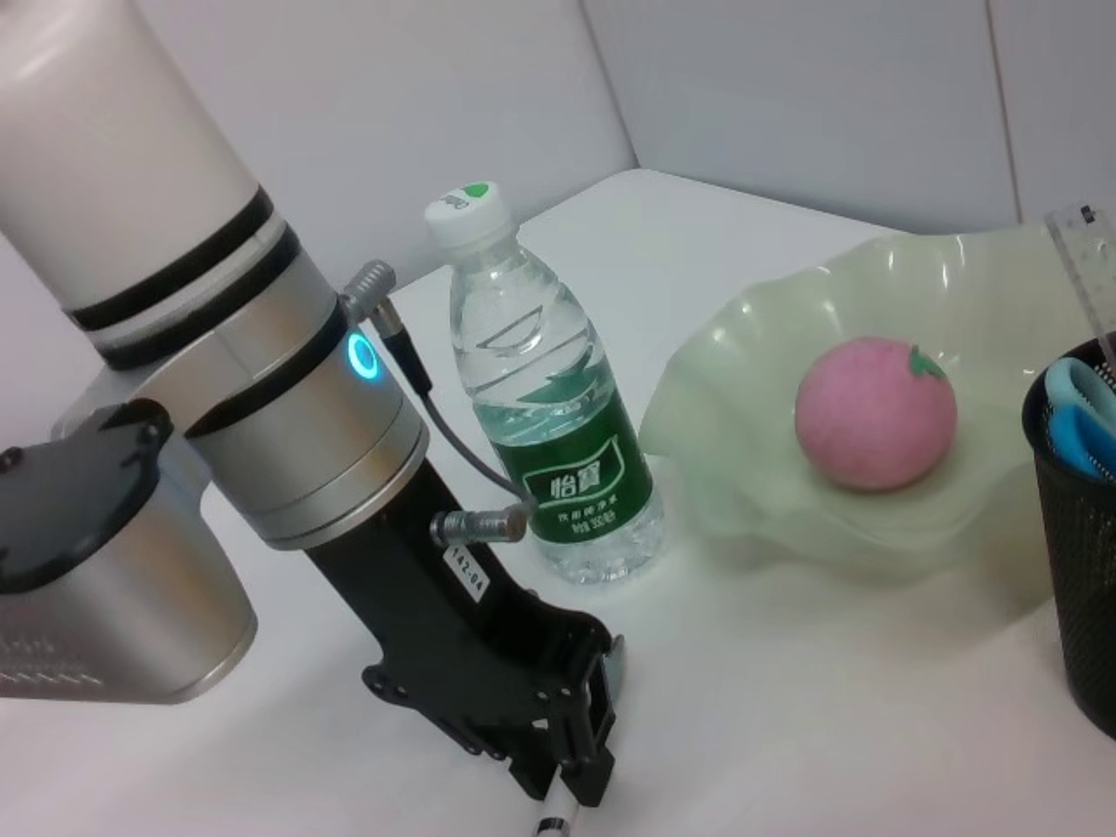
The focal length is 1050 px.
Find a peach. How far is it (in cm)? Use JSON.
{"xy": [876, 417], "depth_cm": 41.9}
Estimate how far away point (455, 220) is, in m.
0.38
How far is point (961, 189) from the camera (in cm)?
58.9
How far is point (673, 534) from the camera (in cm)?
47.3
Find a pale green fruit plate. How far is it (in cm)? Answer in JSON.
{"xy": [733, 454], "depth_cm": 46.9}
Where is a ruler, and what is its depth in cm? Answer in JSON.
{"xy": [1090, 262], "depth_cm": 30.1}
